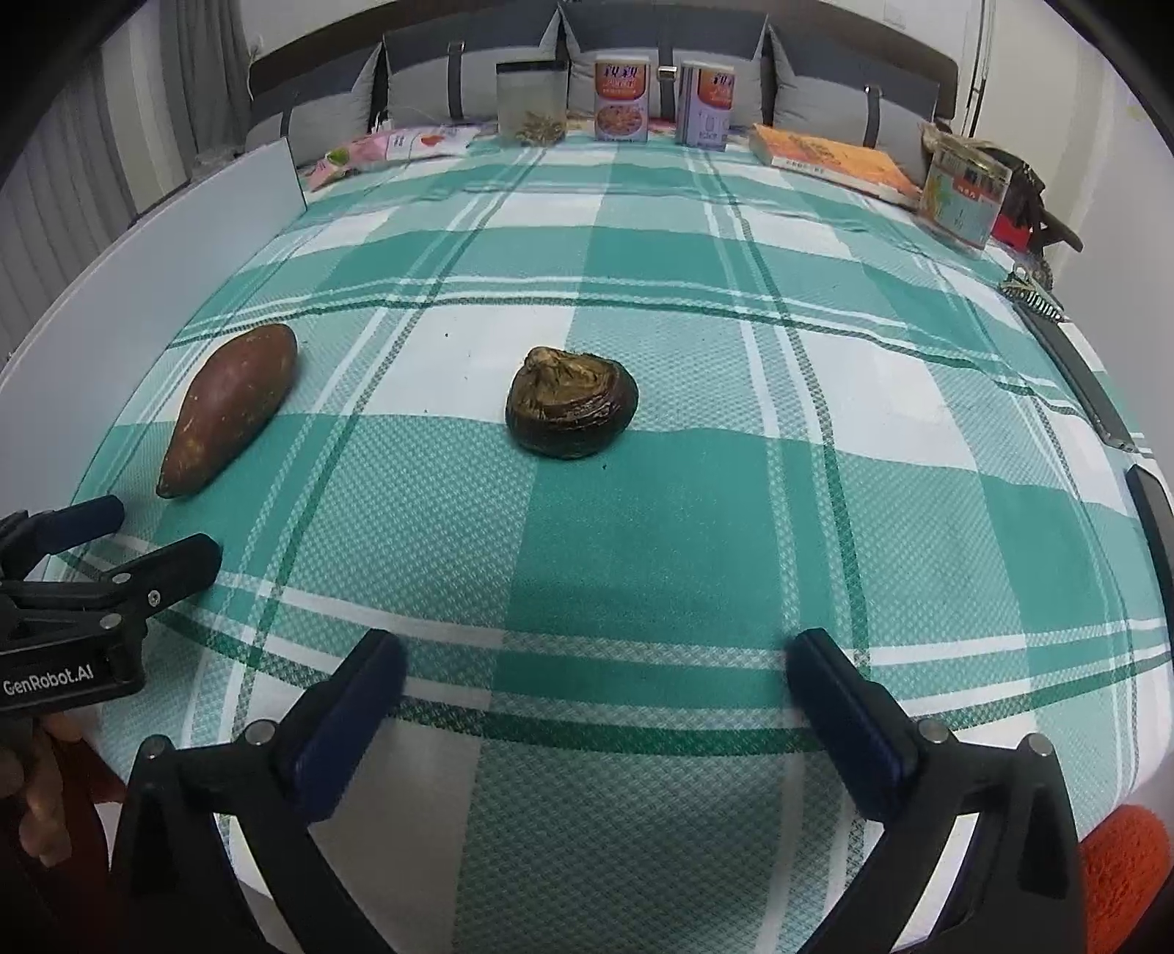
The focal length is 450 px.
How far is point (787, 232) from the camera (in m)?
0.254
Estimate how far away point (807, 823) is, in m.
0.081
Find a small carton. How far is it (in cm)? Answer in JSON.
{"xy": [617, 127], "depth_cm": 38.3}
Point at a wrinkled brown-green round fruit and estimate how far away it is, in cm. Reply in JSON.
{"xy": [569, 405], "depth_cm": 13.1}
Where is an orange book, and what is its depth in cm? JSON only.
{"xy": [858, 166], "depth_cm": 36.3}
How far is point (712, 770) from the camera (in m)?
0.091
